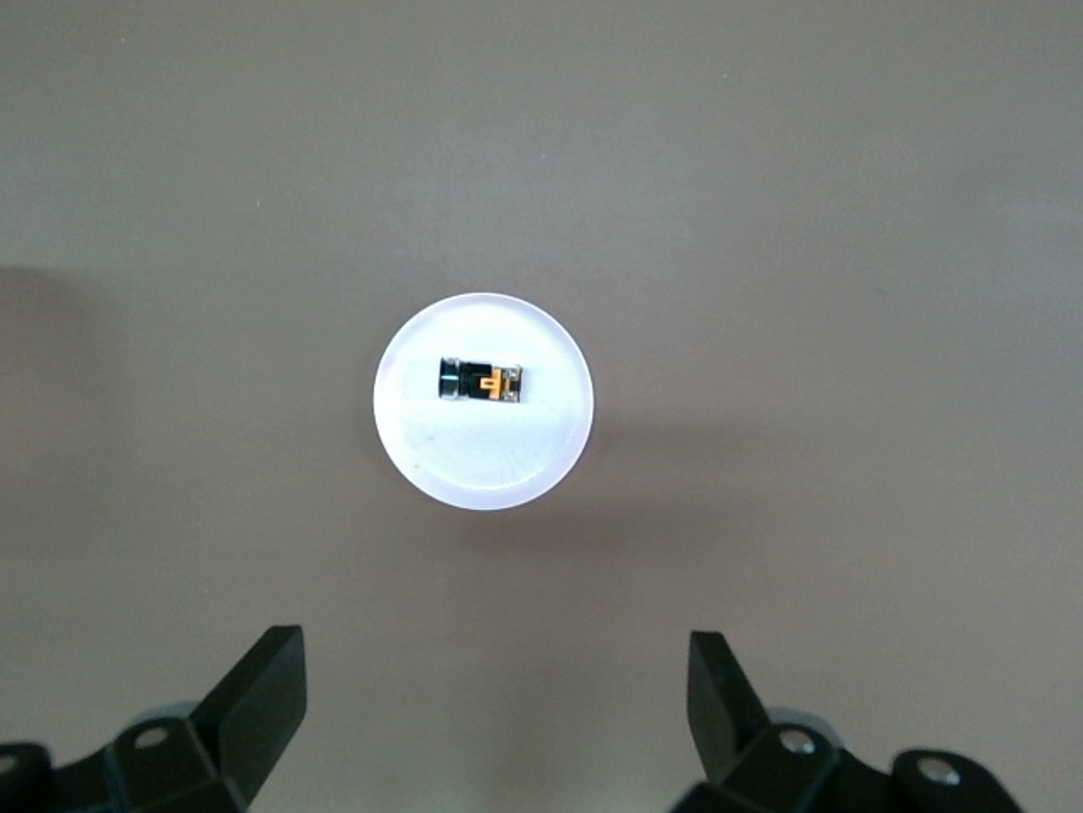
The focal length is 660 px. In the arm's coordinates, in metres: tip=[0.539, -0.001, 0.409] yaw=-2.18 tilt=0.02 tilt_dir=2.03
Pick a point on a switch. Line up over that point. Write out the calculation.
Switch: at (484, 381)
Spot straight below the gripper: (532, 417)
Offset right in the picture ≈ -0.040 m
Offset up in the picture ≈ 0.032 m
Picture right, in the arm's axes = (cos(yaw), sin(yaw)) = (cos(-2.18), sin(-2.18)) = (-0.572, -0.820)
Picture up, in the arm's axes = (-sin(yaw), cos(yaw)) = (0.820, -0.572)
Move = offset right × picture right + offset up × picture up = -0.040 × (-0.572, -0.820) + 0.032 × (0.820, -0.572) = (0.049, 0.014) m
New position = tip + move = (0.539, -0.001) + (0.049, 0.014) = (0.588, 0.013) m
Distance to move = √(0.049² + 0.014²) = 0.051 m
Lined up before moving (within 0.02 m)? 0.051 ≥ 0.02, so no
